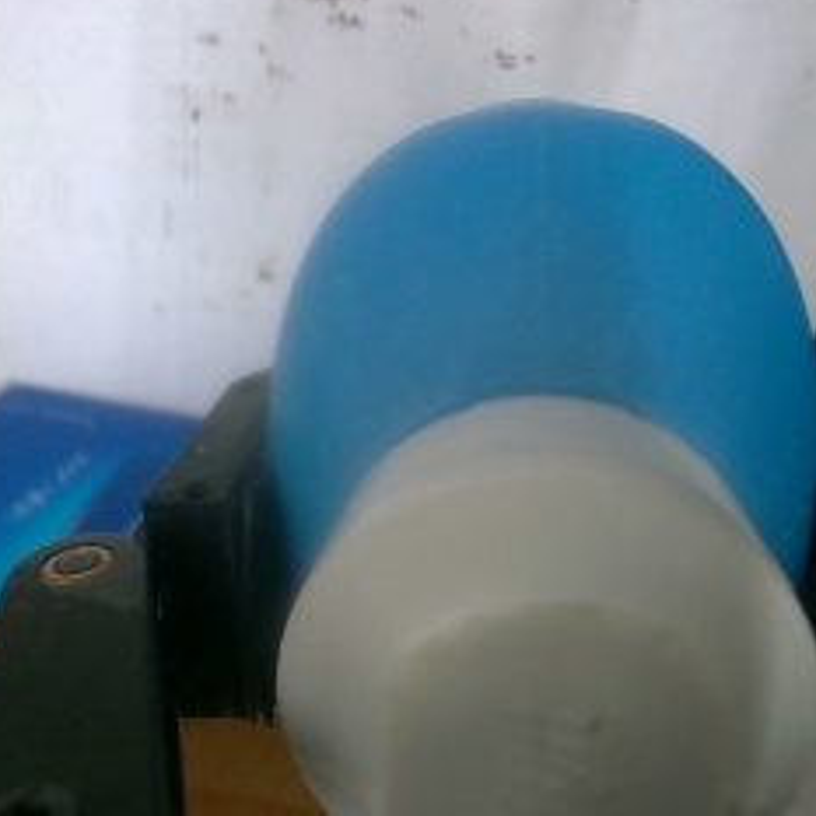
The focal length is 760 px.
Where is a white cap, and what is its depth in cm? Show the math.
Pixel: (551, 649)
Edges: (295, 607), (800, 607)
Apparent size = 800 - 295 = 505 px
Actual size ≈ 4.0 cm
Distance = focal length × actual size / apparent size = 760 × 4.0 / 505 = 6.0 cm
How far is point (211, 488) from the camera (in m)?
0.079
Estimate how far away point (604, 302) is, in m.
0.076
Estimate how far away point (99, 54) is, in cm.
32.7
